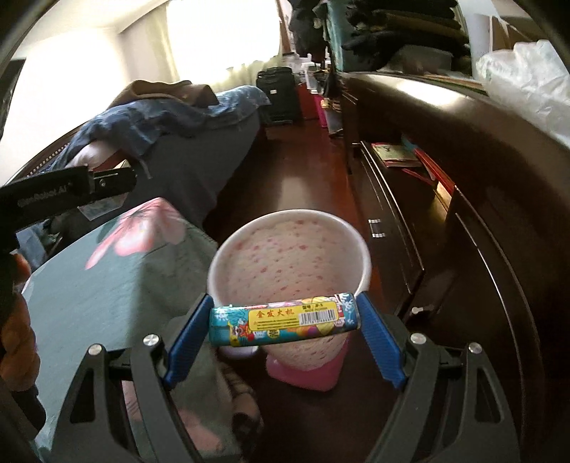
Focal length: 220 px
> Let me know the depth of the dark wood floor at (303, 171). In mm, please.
~1440 mm
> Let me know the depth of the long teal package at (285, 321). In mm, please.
~102 mm
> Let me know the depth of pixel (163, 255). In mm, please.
~273 mm
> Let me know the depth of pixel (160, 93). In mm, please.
~580 mm
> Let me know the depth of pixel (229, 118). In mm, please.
~1103 mm
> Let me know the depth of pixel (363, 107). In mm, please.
~630 mm
